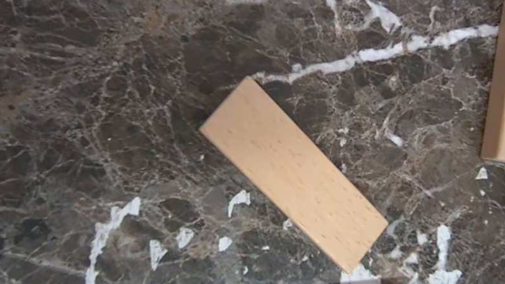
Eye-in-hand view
Query: To grasp the plank at 250,130, what opening width is needed?
Result: 29 millimetres
Query: Please estimate the real-world length of the plank at 250,130, taking its longest visible dimension.
Result: 88 millimetres
Query: Estimate the distance from the camera to the plank at 250,130.
Result: 180 millimetres
